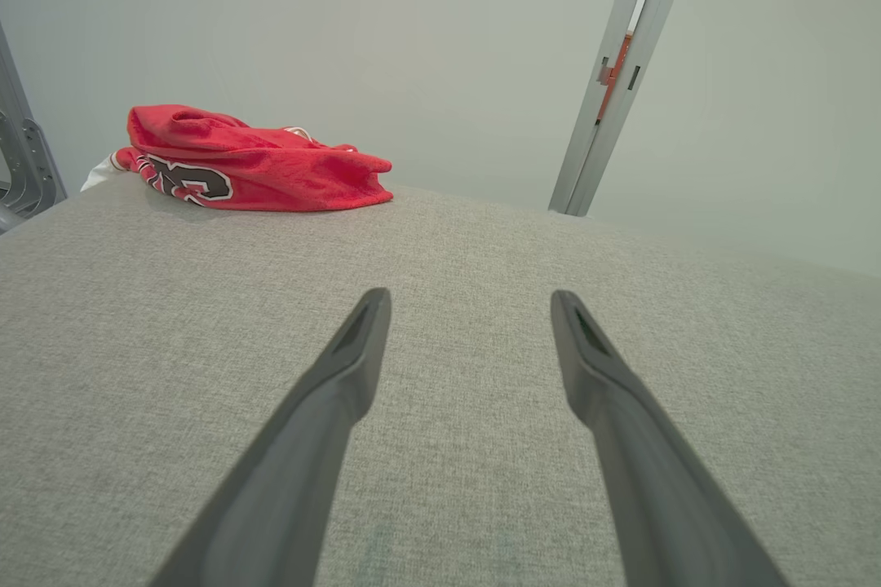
Do you know how wide the red garment located at (232, 165) is in m? Answer in JSON.
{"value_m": 0.065}
Estimate the distance between the camera and the red garment located at (232, 165). Report lengths in m. Answer in JSON.
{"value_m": 0.291}
